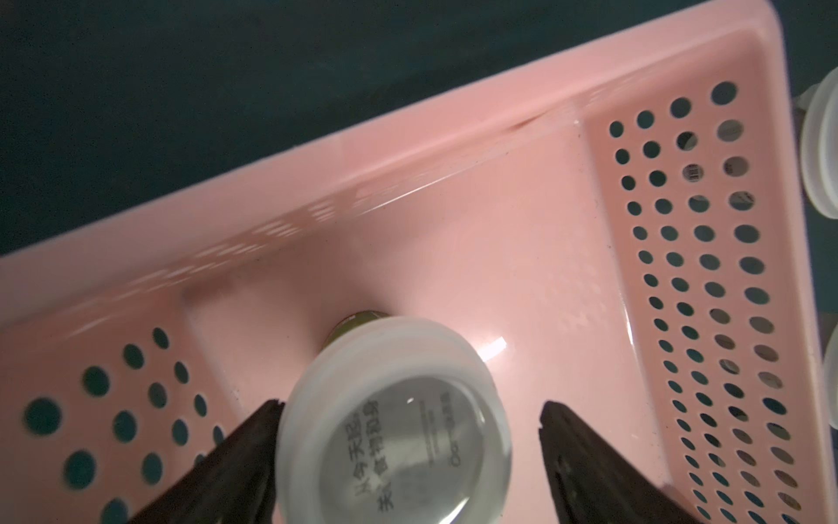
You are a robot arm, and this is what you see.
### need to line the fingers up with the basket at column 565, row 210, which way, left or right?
right

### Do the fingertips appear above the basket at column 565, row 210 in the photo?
no

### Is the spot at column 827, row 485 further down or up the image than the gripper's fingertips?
down

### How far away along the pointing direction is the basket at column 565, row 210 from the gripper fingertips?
10.3 cm

